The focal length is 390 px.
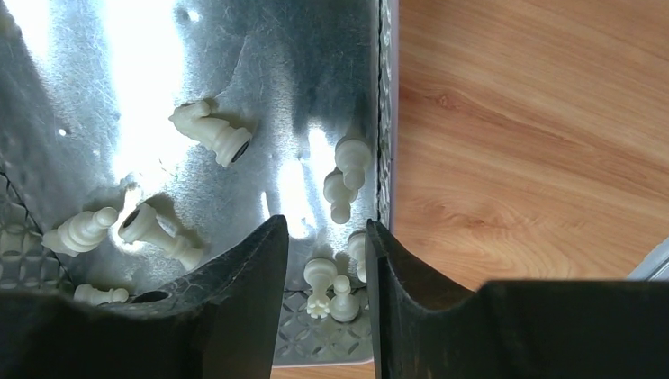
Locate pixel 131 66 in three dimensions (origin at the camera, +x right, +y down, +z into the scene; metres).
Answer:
(-0.079, -0.048, 0.149)

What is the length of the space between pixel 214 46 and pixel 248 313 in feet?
0.337

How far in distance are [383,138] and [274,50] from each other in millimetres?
54

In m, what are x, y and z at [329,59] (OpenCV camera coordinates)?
(-0.002, -0.050, 0.147)

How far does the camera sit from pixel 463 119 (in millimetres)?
164

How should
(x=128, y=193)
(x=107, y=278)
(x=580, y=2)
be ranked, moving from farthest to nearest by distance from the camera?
(x=107, y=278)
(x=128, y=193)
(x=580, y=2)

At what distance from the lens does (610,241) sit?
20.2 centimetres

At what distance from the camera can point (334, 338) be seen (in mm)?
189

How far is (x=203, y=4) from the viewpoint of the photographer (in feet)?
0.447

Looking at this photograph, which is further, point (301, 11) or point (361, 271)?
point (361, 271)

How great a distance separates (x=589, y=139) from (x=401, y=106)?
0.284ft

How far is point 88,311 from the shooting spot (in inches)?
1.54

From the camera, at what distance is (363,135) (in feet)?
0.541

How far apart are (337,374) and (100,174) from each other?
202mm

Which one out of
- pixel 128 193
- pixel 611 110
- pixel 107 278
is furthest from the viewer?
pixel 107 278

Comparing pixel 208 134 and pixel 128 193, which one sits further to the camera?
pixel 128 193

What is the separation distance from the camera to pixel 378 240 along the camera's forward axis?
0.115 metres

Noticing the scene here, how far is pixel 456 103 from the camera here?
0.524ft

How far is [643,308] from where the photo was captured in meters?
0.033

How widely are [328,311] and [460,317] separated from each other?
0.525ft

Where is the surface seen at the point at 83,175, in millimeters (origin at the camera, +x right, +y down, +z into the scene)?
(-115, -6, 177)

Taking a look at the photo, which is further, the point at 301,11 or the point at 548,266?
the point at 548,266

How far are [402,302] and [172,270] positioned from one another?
0.170 metres
